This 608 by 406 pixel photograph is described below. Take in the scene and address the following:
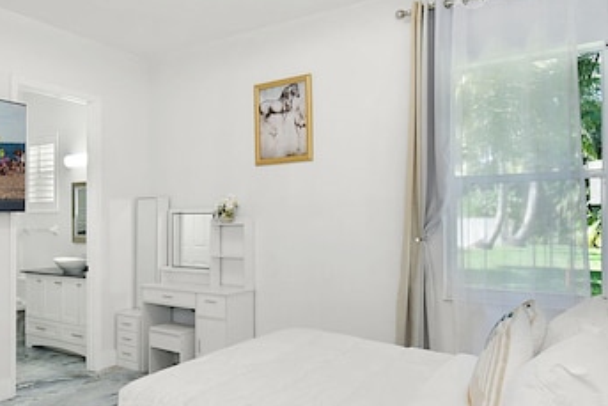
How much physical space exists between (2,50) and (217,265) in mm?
2305

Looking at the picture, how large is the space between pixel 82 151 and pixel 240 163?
7.87 ft

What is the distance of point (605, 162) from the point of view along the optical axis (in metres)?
3.19

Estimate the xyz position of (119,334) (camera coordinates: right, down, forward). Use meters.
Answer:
(-1.61, 1.15, 4.53)

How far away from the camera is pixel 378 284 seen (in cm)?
387

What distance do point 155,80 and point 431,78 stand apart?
2650mm

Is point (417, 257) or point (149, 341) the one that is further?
point (149, 341)

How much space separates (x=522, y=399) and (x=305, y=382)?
3.18 feet

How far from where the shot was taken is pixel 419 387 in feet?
7.54

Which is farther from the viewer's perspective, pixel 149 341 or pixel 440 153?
pixel 149 341

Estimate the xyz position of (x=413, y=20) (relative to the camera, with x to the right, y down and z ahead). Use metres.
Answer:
(0.68, -1.18, 3.69)

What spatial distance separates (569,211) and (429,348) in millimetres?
1163

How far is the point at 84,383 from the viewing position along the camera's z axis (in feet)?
13.2

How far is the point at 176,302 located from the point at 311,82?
2.05 metres

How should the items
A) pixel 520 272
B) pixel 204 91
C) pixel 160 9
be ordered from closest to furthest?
pixel 520 272 < pixel 160 9 < pixel 204 91

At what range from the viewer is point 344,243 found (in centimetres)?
402

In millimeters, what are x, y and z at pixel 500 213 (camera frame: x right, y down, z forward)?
(1122, 66, 3385)

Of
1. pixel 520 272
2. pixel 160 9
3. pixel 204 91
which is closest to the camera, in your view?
pixel 520 272

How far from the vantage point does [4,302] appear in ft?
12.0

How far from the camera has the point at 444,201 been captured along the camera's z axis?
3.55 m

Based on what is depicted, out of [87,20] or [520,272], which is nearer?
[520,272]

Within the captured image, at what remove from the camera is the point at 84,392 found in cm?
383

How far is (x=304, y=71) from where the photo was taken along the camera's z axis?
4.25 metres
